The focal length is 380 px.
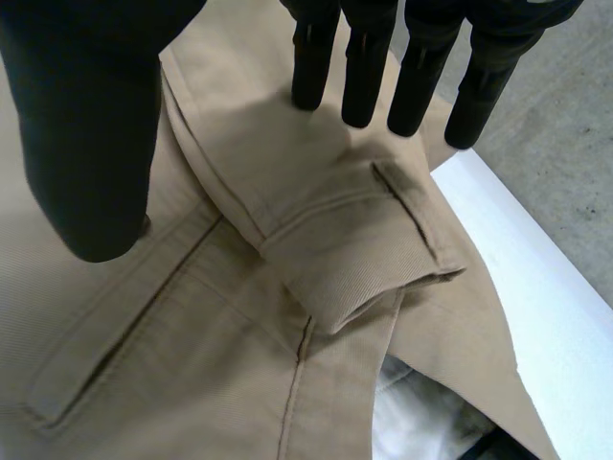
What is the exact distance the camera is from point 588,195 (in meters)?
0.633

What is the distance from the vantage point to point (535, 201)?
68.5cm

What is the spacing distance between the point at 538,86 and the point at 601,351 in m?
0.458

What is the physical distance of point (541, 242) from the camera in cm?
60.8

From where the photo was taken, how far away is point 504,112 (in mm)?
705

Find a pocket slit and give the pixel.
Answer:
(114, 355)

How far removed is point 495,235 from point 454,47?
466 mm

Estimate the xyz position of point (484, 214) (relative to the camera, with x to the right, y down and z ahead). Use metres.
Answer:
(0.239, -0.017, 0.497)

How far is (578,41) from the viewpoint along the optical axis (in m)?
0.621

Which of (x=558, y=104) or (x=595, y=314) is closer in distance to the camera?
(x=595, y=314)

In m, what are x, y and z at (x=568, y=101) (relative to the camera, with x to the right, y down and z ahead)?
(0.453, -0.215, 0.638)

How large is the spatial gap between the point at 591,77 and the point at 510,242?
0.359 m

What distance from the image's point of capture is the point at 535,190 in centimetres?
68.3

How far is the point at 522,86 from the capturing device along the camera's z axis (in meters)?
0.681

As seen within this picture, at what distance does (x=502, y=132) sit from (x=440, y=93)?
15.1 centimetres

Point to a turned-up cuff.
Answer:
(355,260)

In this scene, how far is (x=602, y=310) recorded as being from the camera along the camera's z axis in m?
0.575
